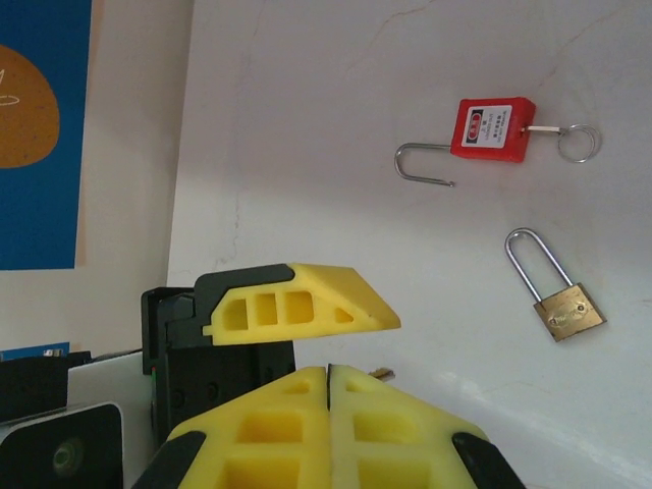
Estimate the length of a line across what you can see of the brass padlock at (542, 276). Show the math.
True size ~ 7.4 cm
Edge pixels: (511, 232), (581, 330)
Size in the image = sqrt((581 - 511)**2 + (330 - 232)**2) = 120 px
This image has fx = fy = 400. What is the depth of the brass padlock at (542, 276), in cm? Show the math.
Depth = focal length * true size / size in the image = 400 * 7.4 / 120 = 24.7 cm
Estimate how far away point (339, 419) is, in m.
0.067
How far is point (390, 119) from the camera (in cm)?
34.6
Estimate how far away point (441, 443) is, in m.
0.060
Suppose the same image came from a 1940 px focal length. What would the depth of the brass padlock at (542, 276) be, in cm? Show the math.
Depth = focal length * true size / size in the image = 1940 * 7.4 / 120 = 119.6 cm
